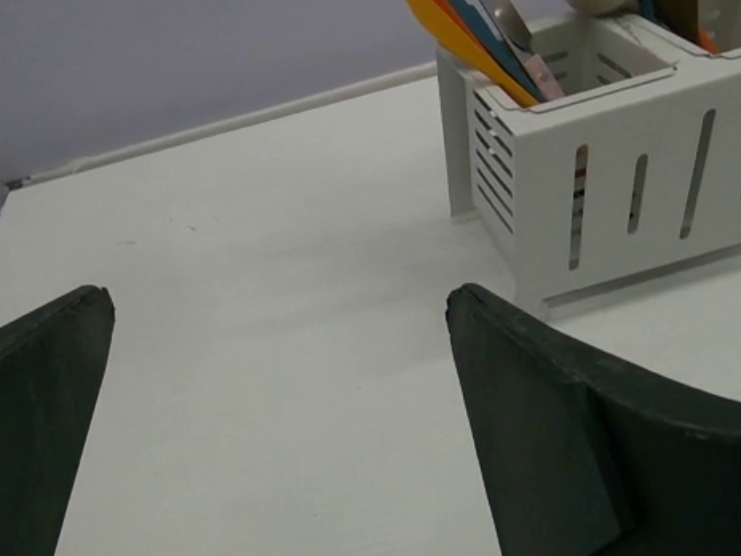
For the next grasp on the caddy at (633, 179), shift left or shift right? right
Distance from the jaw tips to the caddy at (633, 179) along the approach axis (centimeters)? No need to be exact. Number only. 12
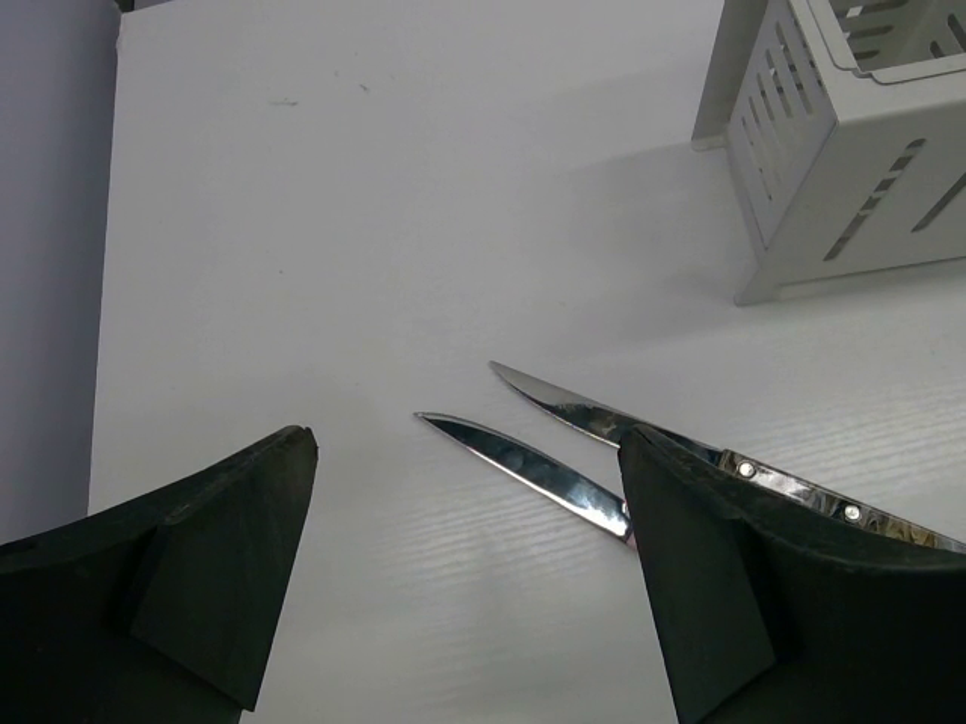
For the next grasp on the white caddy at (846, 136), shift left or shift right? right
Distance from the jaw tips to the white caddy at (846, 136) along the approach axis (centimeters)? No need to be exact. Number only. 9
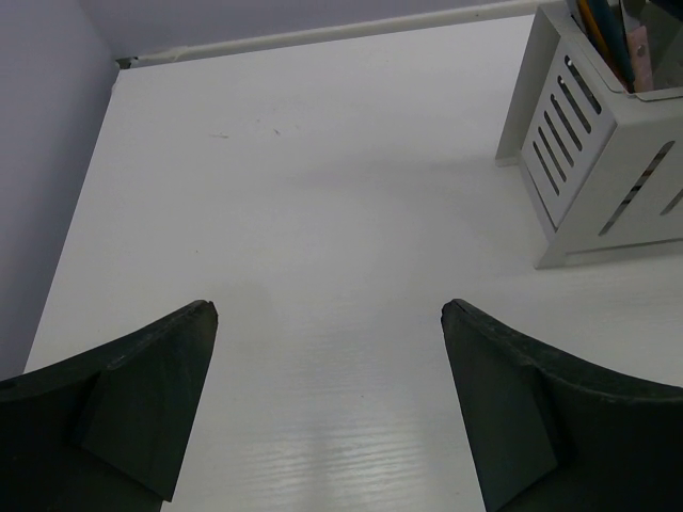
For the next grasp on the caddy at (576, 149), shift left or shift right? right
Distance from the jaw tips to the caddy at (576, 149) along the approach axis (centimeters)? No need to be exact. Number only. 11
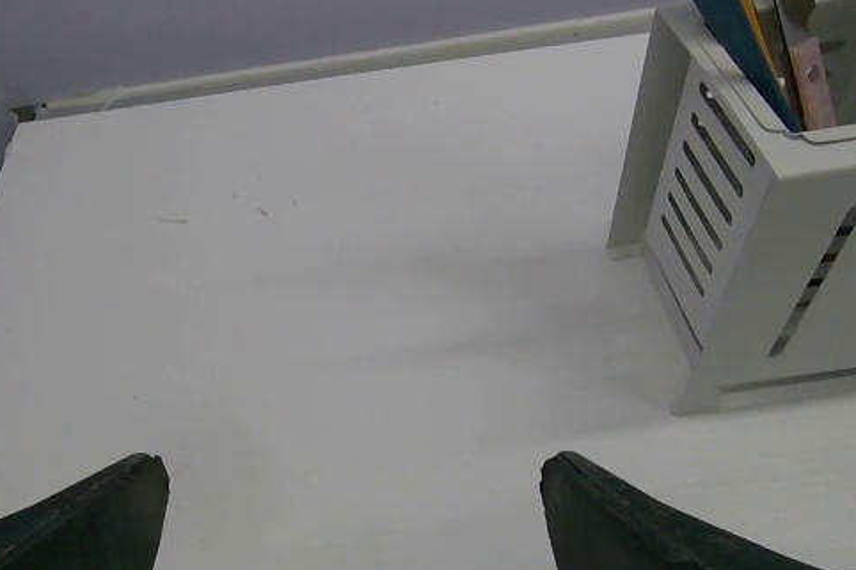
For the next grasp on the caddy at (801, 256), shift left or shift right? right
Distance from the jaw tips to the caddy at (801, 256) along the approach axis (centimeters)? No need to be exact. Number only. 10
